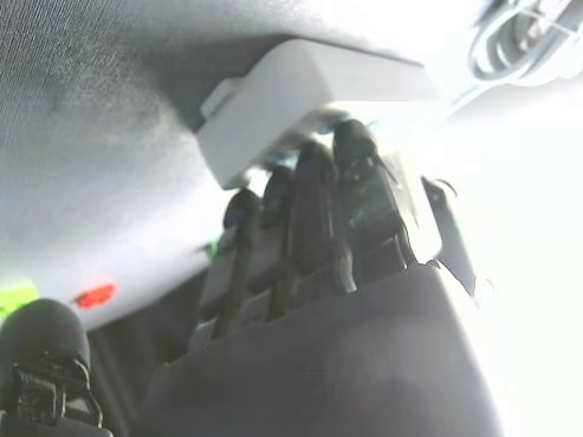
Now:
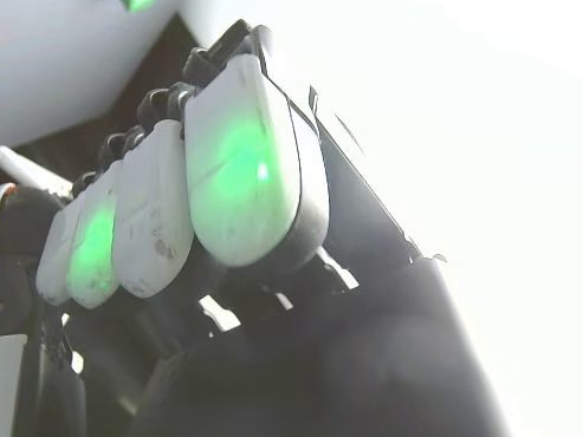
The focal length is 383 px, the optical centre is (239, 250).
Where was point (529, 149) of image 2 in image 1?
[553, 382]
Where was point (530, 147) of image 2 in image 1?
[554, 380]
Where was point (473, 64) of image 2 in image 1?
[495, 308]
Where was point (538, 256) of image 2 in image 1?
out of view
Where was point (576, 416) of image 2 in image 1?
out of view
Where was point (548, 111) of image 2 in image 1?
[564, 352]
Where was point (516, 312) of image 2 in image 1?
out of view
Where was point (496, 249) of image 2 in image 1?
out of view
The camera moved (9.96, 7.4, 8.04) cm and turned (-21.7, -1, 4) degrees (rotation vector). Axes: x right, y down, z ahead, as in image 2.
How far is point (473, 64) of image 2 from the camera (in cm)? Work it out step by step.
Match in image 1: (495, 308)
Lens distortion: small
With the camera's turn undone = (495, 308) rotated by (21.7, 1, -4) degrees = (510, 142)
Shift in y = 142 − 64 = 78 px
Pixels from centre = 142 − 250 = -108 px
Depth = (focal length × move down − pixels from centre × move ahead) ÷ shift = (383 × 7.4 − (-108) × 8.04) ÷ 78 = (2834.2 − (-868.32)) ÷ 78 = 3702.52 ÷ 78 = 47.5 cm
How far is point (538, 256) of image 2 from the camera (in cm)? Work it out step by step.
Match in image 1: out of view, so can't triangulate
Estimated depth ≈ 52.9 cm
